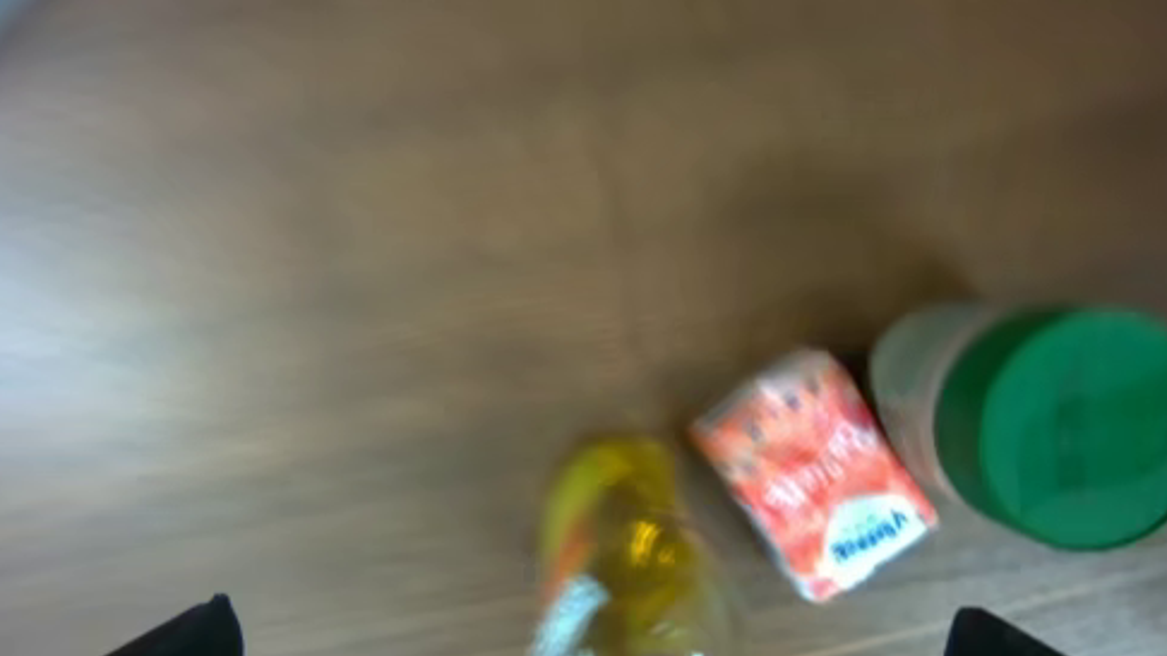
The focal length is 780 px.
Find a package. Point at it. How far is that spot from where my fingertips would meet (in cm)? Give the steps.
Where the fingertips would meet: pixel (588, 644), depth ≈ 9.5 cm
Package: pixel (793, 443), depth ≈ 26.0 cm
Ahead = object depth - fingertip depth = 26.0 - 9.5 = 16.5 cm
Right of the fingertips ≈ 6.8 cm
Down from the fingertips ≈ -0.6 cm
Straight-line distance = √(ahead² + right² + down²) = √(16.5² + 6.8² + (-0.6)²) = 17.9 cm
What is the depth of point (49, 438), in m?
0.275
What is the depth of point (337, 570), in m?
0.284
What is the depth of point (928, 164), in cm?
27.7
